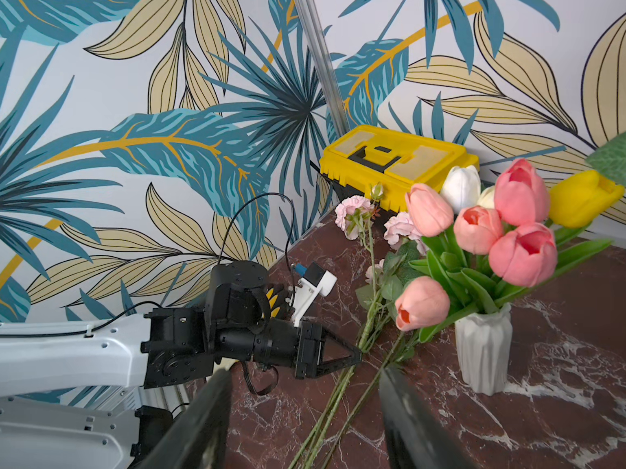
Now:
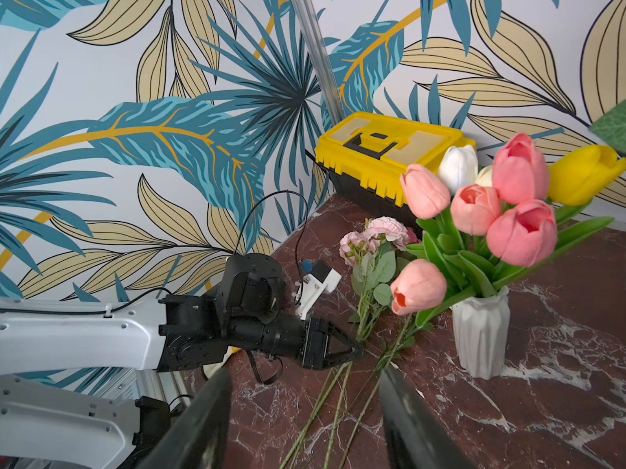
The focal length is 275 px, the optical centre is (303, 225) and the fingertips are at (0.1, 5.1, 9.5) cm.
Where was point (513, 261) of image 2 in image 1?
[514, 281]
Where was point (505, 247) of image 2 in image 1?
[507, 268]
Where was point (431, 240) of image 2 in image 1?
[435, 257]
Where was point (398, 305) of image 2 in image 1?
[402, 321]
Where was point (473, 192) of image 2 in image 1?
[476, 213]
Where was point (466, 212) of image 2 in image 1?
[469, 232]
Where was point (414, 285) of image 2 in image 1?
[418, 302]
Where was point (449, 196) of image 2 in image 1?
[452, 215]
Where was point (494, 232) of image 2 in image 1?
[496, 253]
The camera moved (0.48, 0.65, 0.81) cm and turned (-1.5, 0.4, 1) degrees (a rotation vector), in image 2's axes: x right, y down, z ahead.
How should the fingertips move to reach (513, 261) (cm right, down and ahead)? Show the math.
Same point in image 1: (514, 281)
Lens distortion: small
With the camera's turn undone = (514, 281) rotated by (1.5, -0.4, -1) degrees = (511, 270)
Disparity in y = 270 - 261 = 9 px, too small to triangulate
Estimated depth ~ 18.9 cm
Right of the camera = (x - centre x) * depth / focal length = (513 - 303) * 18.9 / 275 = 14.4 cm
Down from the camera = (y - centre y) * depth / focal length = (261 - 225) * 18.9 / 275 = 2.5 cm
From the fingertips = (right, down, depth) - fingertips = (14.4, 2.5, 18.9) - (0.1, 5.1, 9.5) = (14.3, -2.6, 9.4) cm
If I closed now, would that point be between the fingertips? no
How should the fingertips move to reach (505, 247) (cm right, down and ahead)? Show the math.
Same point in image 1: (507, 268)
Lens distortion: small, but non-square pixels can throw off triangulation
Estimated depth ~ 18.7 cm
Right of the camera = (x - centre x) * depth / focal length = (505 - 303) * 18.7 / 275 = 13.7 cm
Down from the camera = (y - centre y) * depth / focal length = (247 - 225) * 18.7 / 275 = 1.5 cm
From the fingertips = (right, down, depth) - fingertips = (13.7, 1.5, 18.7) - (0.1, 5.1, 9.5) = (13.6, -3.6, 9.2) cm
If I closed now, would that point be between the fingertips? no
